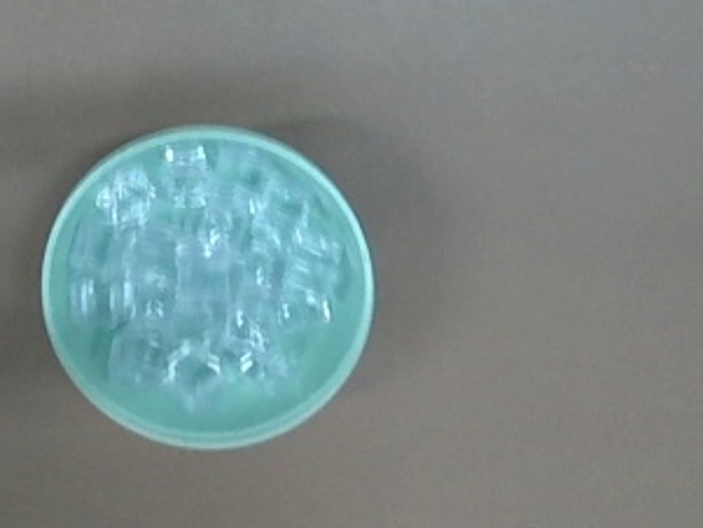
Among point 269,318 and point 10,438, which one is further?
point 10,438

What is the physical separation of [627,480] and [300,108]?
0.243 m

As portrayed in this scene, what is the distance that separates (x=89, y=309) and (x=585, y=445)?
245 millimetres

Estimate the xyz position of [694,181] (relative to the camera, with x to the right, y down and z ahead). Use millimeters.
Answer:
(156, -38, 421)

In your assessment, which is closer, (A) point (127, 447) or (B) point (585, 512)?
(A) point (127, 447)

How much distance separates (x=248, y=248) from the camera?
0.377 metres

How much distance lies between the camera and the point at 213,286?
1.244 feet

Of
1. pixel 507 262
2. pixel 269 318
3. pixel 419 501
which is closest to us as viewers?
pixel 269 318

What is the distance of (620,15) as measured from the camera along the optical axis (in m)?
0.397

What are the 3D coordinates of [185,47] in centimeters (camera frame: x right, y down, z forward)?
(-7.2, -9.4, 38.3)

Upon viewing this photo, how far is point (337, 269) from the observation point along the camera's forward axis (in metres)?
0.376

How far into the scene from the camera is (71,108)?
1.265 ft

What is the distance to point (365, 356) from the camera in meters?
0.429

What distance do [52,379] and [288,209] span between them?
0.145 metres

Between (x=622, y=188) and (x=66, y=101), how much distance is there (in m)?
0.252

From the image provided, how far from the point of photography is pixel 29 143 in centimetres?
38.8

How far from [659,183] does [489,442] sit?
14.6 cm

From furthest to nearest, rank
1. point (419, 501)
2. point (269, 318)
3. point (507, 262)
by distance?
point (419, 501) → point (507, 262) → point (269, 318)

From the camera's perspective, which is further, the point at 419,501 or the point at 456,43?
the point at 419,501

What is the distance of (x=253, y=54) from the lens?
1.269 feet

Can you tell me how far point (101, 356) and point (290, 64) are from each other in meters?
0.149

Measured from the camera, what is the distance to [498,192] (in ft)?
1.357

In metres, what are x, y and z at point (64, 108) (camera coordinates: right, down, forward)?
(-0.126, -0.068, 0.385)
